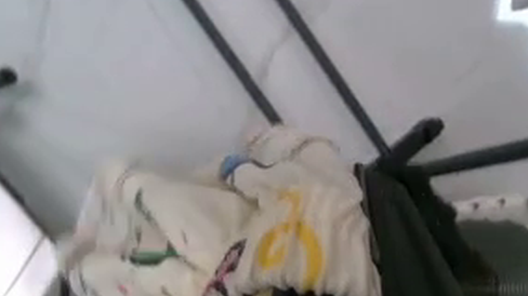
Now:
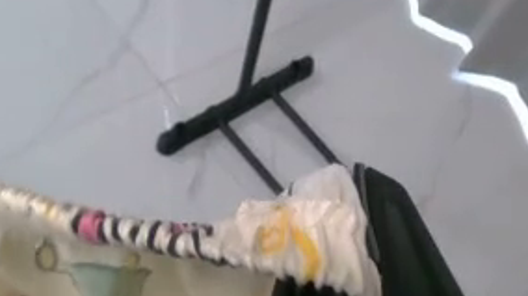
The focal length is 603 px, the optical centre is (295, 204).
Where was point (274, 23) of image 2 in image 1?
out of view
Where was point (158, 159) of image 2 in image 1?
out of view
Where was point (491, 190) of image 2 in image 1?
out of view
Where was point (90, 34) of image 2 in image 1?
out of view
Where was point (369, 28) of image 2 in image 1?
out of view
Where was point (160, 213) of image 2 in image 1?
out of view
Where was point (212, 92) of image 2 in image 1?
out of view
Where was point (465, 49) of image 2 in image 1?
out of view
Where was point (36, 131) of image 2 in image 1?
out of view
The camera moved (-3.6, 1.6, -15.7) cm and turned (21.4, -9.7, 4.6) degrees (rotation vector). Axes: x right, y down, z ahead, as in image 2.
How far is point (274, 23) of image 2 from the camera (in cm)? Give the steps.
Same point in image 1: out of view, so can't triangulate
Depth ≈ 140.0 cm
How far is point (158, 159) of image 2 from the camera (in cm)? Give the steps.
Same point in image 1: out of view, so can't triangulate
Depth ≈ 118.5 cm
